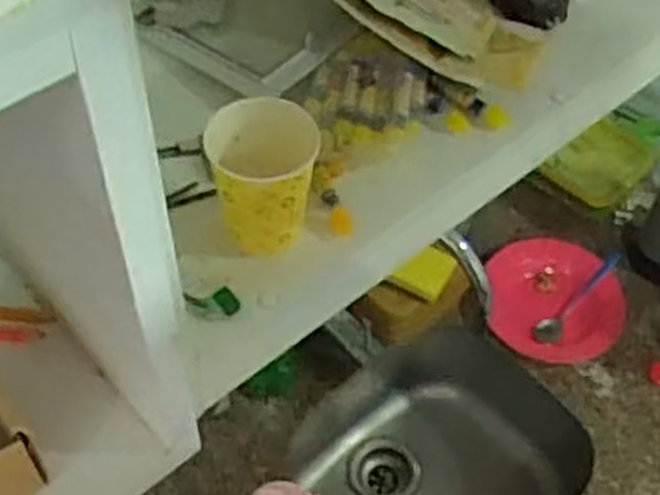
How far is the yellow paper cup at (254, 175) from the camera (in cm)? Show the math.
Opposite edges: (261, 96), (261, 255)
Physical size ~ 10.3 cm
Size in the image = 255 - 96 = 159 px
Focal length ~ 920 px
Depth = focal length * physical size / size in the image = 920 * 10.3 / 159 = 59.6 cm
